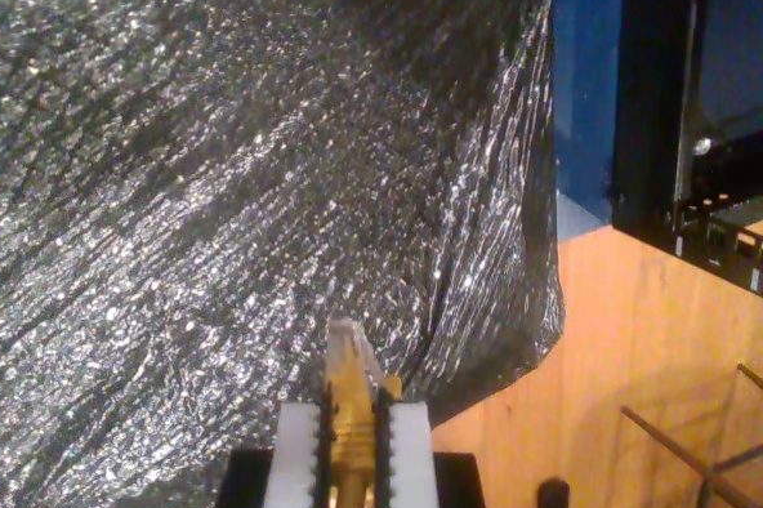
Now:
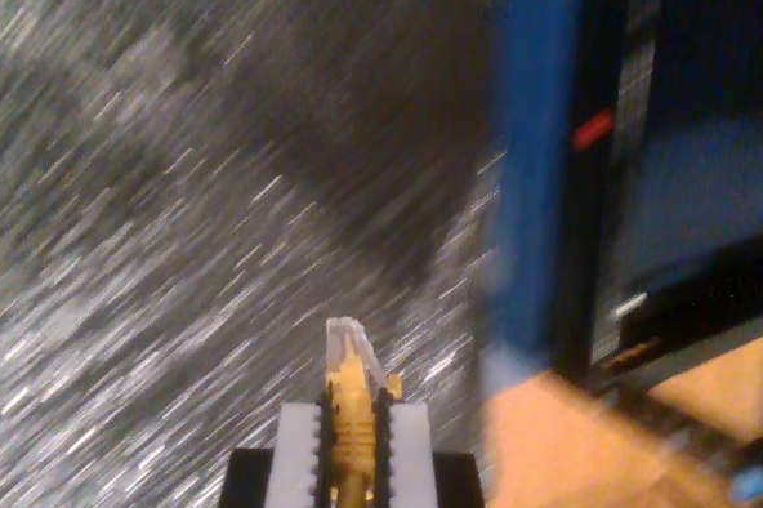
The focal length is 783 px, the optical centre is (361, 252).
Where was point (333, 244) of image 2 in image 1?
[386, 67]
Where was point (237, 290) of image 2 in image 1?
[288, 114]
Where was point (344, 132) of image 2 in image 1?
out of view
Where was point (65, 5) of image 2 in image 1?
out of view
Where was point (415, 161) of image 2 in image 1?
out of view
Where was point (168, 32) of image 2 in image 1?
out of view
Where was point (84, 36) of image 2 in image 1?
out of view
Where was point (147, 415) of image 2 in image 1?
[204, 240]
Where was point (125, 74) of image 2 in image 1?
out of view
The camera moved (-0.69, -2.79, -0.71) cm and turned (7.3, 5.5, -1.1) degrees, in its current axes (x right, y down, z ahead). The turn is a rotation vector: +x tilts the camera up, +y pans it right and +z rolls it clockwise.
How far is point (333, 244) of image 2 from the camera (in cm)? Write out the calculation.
Match in image 1: (386, 67)
Lens distortion: small
Without the rotation = (386, 67) rotated by (-7.3, -5.5, 1.1) degrees = (313, 169)
Shift in y = 169 - 244 = -75 px
Pixels from centre = 169 - 252 = -83 px
Depth = (focal length * move down - pixels from centre * move ahead) / shift = (783 * (-2.79) - (-83) * (-0.71)) / (-75) = (-2184.57 - 58.93) / (-75) = -2243.5 / (-75) = 29.9 cm
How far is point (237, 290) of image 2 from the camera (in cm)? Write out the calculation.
Match in image 1: (288, 114)
Lens distortion: small
Without the rotation = (288, 114) rotated by (-7.3, -5.5, 1.1) degrees = (215, 212)
Shift in y = 212 - 290 = -78 px
Pixels from centre = 212 - 252 = -40 px
Depth = (focal length * move down - pixels from centre * move ahead) / shift = (783 * (-2.79) - (-40) * (-0.71)) / (-78) = (-2184.57 - 28.4) / (-78) = -2212.97 / (-78) = 28.4 cm
